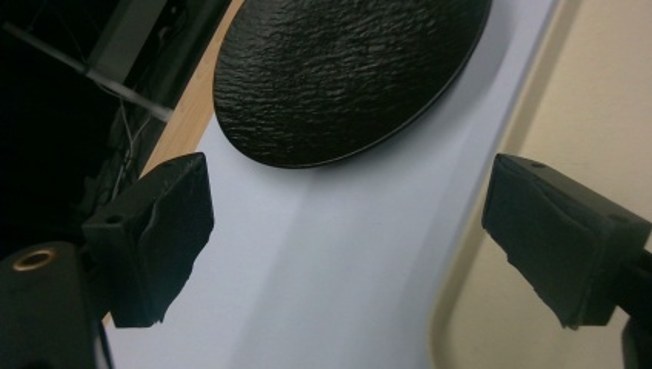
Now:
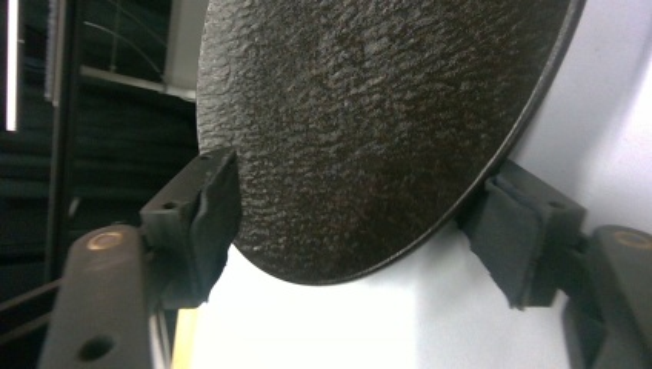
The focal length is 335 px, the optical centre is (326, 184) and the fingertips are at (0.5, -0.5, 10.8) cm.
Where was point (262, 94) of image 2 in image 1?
[280, 64]
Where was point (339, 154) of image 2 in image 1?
[341, 101]
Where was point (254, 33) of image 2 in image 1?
[282, 25]
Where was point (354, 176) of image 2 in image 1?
[352, 111]
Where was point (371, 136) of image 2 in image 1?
[367, 92]
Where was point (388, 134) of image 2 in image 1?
[378, 90]
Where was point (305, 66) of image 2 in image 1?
[322, 52]
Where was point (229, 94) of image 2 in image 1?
[250, 59]
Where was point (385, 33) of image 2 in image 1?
[383, 42]
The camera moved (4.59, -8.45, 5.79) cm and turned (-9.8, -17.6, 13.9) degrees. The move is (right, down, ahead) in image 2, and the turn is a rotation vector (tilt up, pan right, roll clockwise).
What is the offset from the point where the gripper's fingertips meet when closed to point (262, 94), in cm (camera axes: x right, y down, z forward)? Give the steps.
In image 1: (280, 64)
Lens distortion: small
Without the rotation = (280, 64) rotated by (9.8, 17.6, -13.9) degrees = (346, -1)
Parallax in y = -1 - 94 = -95 px
Pixels from centre = -1 - 184 = -185 px
Depth = (focal length * move down - pixels from centre * move ahead) / parallax = (335 * (-8.45) - (-185) * 5.79) / (-95) = (-2830.75 - (-1071.15)) / (-95) = -1759.6 / (-95) = 18.5 cm
Right of the camera = (x - centre x) * depth / focal length = (262 - 326) * 18.5 / 335 = -3.5 cm
Down from the camera = (y - centre y) * depth / focal length = (94 - 184) * 18.5 / 335 = -5.0 cm
From the fingertips = (right, down, depth) - fingertips = (-3.5, -5.0, 18.5) - (0.5, -0.5, 10.8) = (-4.0, -4.5, 7.7) cm
Between the fingers? no
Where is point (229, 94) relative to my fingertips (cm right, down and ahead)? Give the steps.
In image 1: (250, 59)
Lens distortion: small
Without the rotation = (250, 59) rotated by (9.8, 17.6, -13.9) degrees = (316, 6)
Parallax in y = 6 - 94 = -88 px
Pixels from centre = 6 - 184 = -178 px
Depth = (focal length * move down - pixels from centre * move ahead) / parallax = (335 * (-8.45) - (-178) * 5.79) / (-88) = (-2830.75 - (-1030.62)) / (-88) = -1800.13 / (-88) = 20.5 cm
Right of the camera = (x - centre x) * depth / focal length = (229 - 326) * 20.5 / 335 = -5.9 cm
Down from the camera = (y - centre y) * depth / focal length = (94 - 184) * 20.5 / 335 = -5.5 cm
From the fingertips = (right, down, depth) - fingertips = (-5.9, -5.5, 20.5) - (0.5, -0.5, 10.8) = (-6.4, -5.0, 9.7) cm
Between the fingers? no
